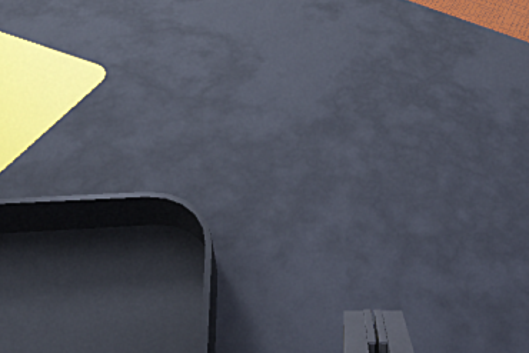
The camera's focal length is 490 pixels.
- jaw alignment to the tray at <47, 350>: left 11.8 cm, down 2.7 cm
- jaw alignment to the surface at <322, 155>: left 1.8 cm, up 3.4 cm
- jaw alignment to the surface at <320, 183>: left 1.8 cm, up 2.1 cm
- forward gap from the gripper tips along the gripper's pointing direction to the tray: 4.2 cm
- approach-axis distance from the fingertips to the surface at <322, 155>: 13.2 cm
